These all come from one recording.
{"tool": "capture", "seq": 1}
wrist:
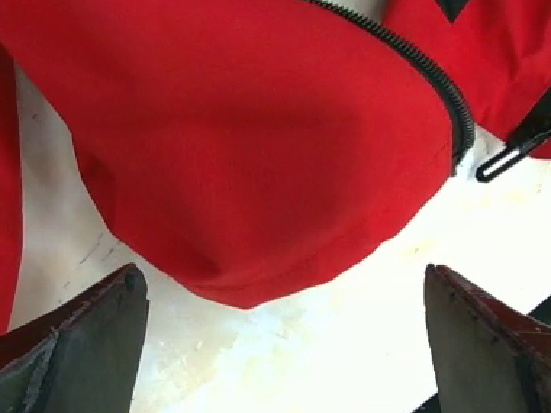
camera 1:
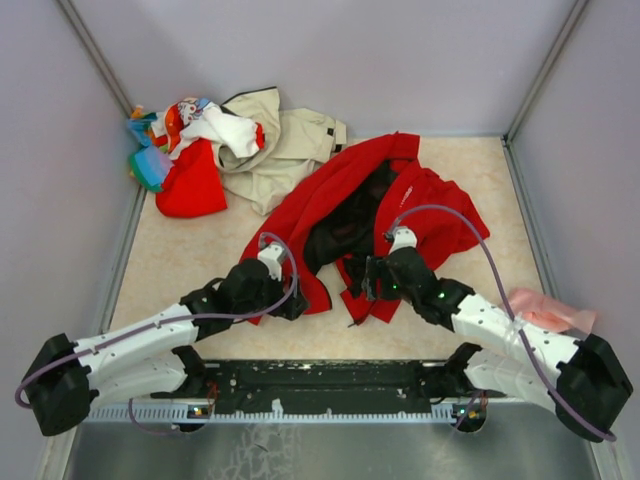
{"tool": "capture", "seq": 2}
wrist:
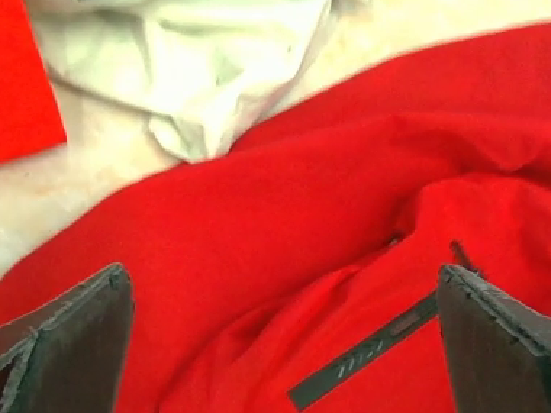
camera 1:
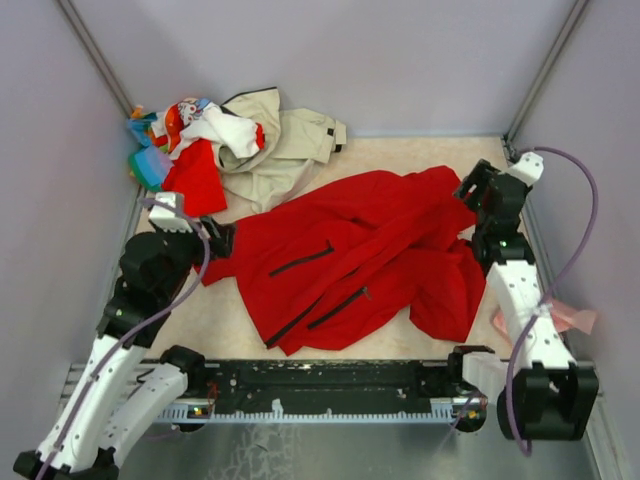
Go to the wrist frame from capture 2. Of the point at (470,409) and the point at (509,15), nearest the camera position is the point at (470,409).
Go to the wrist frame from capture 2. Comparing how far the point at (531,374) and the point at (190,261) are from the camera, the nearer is the point at (531,374).
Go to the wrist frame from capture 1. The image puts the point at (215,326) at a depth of 0.22 meters.
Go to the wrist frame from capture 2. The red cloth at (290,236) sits 0.43 meters from the camera.
